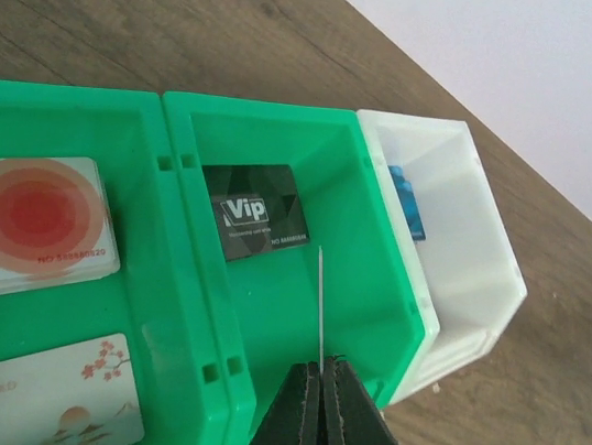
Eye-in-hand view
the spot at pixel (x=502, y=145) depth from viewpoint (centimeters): 52
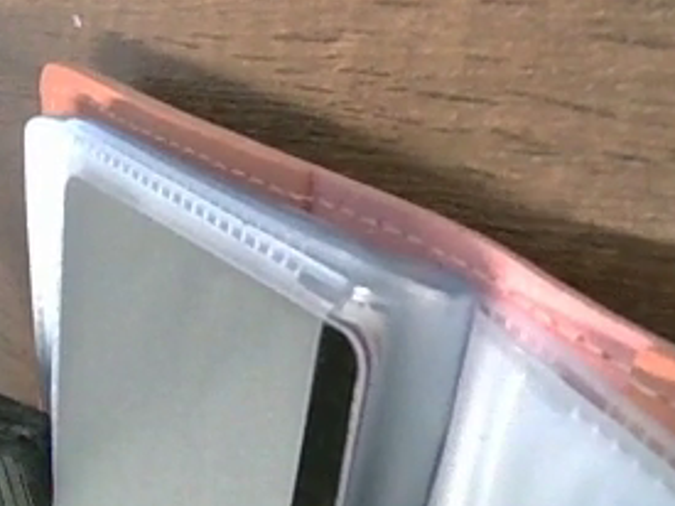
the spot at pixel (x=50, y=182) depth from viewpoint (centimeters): 14
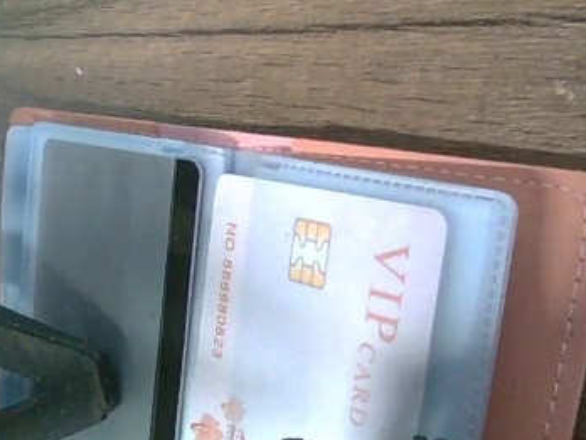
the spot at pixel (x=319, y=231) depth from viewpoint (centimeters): 11
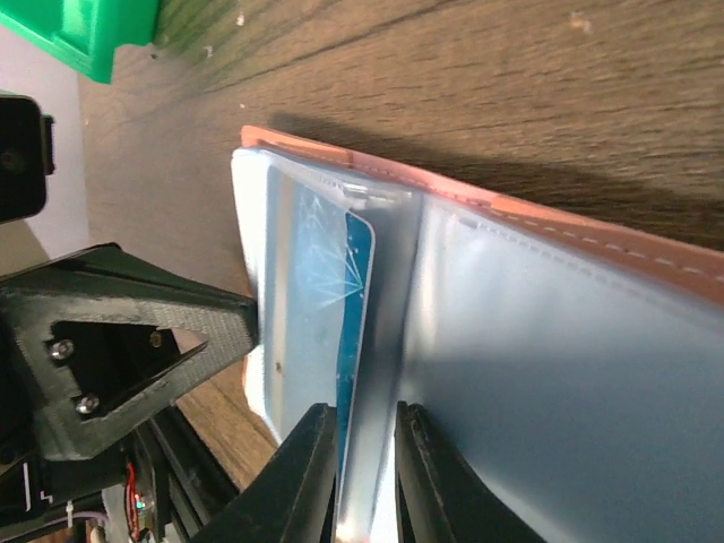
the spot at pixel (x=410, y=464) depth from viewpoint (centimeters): 8
